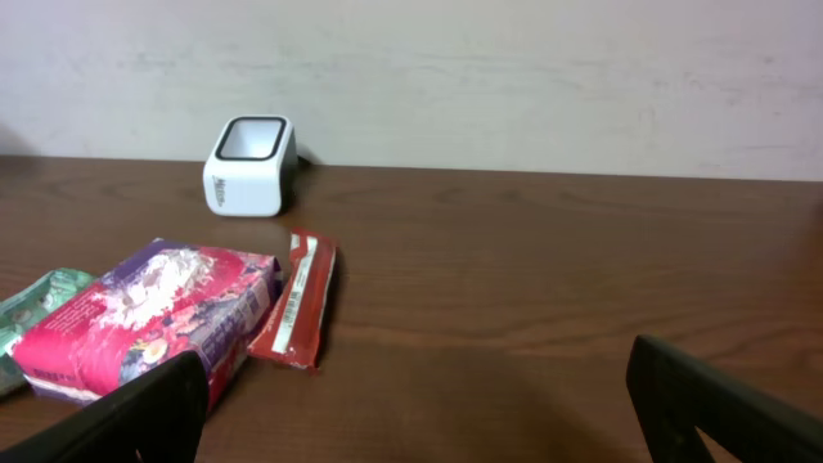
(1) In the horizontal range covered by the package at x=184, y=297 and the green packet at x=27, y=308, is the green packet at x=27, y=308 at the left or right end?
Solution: left
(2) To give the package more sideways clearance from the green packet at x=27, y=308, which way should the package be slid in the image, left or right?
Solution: right
